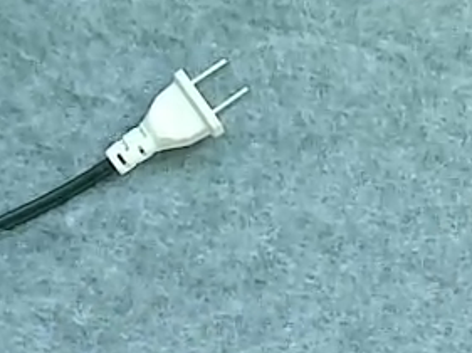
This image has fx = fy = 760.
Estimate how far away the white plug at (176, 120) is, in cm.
25.3
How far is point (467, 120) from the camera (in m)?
0.29
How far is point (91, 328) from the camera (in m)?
0.26
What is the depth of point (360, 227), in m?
0.28
